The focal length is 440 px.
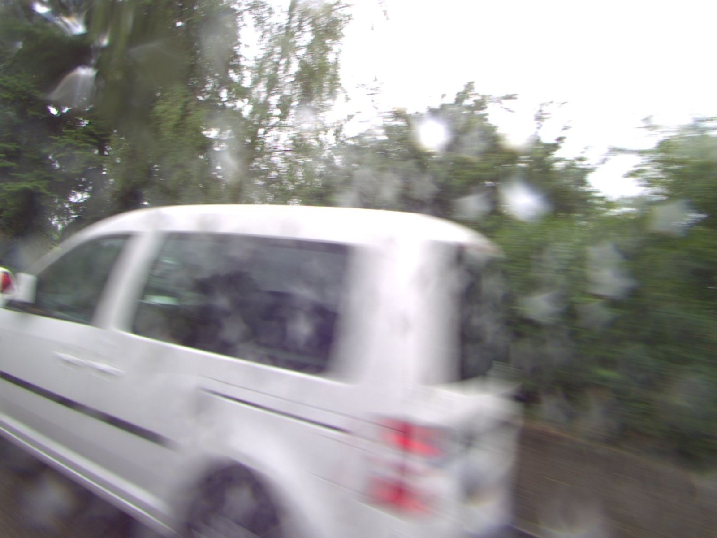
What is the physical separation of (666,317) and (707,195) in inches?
60.9

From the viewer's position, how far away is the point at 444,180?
577 centimetres

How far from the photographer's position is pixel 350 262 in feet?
5.82

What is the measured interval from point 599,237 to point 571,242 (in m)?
0.56

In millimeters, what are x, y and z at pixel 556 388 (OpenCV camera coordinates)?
(2293, 1329, 5151)

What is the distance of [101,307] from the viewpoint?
7.38 ft

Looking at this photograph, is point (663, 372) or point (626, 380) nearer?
point (663, 372)

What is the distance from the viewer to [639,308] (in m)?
4.90

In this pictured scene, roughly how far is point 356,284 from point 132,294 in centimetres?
134

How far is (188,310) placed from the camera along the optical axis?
8.24ft

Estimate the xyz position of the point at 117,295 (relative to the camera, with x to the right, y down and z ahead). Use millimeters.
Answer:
(-1277, 135, 2305)

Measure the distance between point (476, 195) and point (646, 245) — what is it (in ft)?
11.3

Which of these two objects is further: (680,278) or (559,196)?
(559,196)

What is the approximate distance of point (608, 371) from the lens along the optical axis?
17.5ft

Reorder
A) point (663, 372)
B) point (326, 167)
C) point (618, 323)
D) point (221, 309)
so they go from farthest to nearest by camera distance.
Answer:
point (326, 167), point (618, 323), point (663, 372), point (221, 309)

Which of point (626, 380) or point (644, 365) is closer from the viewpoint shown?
point (644, 365)

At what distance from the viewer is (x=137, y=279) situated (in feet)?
7.62

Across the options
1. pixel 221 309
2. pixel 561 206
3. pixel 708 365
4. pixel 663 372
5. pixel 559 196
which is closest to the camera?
pixel 221 309

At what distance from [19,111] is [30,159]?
1.51 metres

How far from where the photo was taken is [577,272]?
5248mm

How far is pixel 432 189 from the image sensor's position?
5988 millimetres

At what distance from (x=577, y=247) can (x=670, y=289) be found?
959mm

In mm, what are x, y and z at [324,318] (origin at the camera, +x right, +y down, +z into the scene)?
(-170, 238, 2178)
